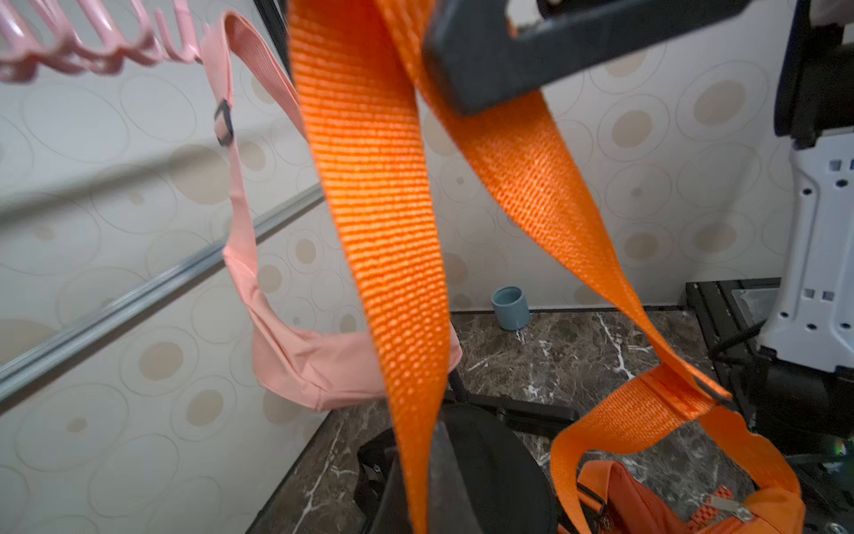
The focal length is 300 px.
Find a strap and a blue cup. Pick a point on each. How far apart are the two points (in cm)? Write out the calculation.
Strap: at (383, 230), depth ≈ 6.5 cm
Blue cup: at (510, 307), depth ≈ 66.0 cm
Offset in the image plane ≈ 22.1 cm
Depth offset = 66.0 − 6.5 = 59.5 cm
Total distance = √(offset in the image plane² + depth offset²) = √(22.1² + 59.5²) = 63.5 cm
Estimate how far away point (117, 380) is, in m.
0.450
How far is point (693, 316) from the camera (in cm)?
54.9
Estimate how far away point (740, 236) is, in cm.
53.9
